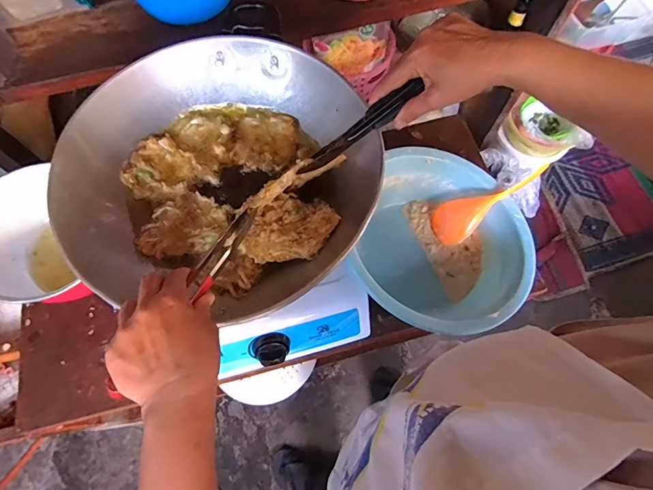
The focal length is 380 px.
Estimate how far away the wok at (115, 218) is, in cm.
47.4
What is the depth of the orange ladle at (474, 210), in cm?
59.9
